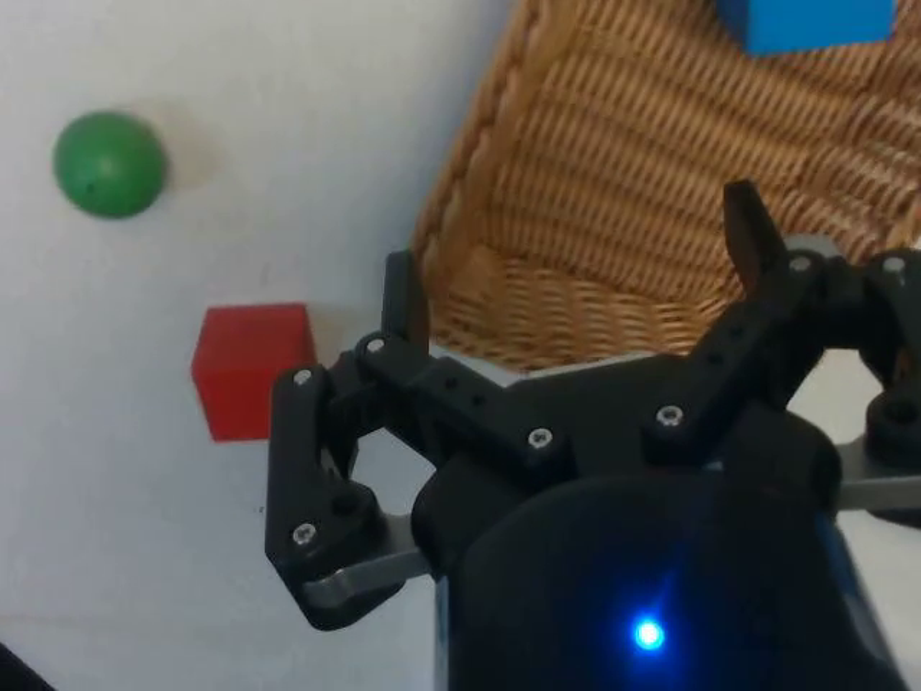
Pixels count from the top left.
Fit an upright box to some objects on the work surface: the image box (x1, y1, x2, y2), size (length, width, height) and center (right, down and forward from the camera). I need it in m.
green ball: [53, 112, 167, 219]; [0.039, 0.035, 0.042]; [-0.142, -0.079, 0.366] m
red cube: [191, 304, 315, 442]; [0.052, 0.045, 0.051]; [-0.097, 0.011, 0.434] m

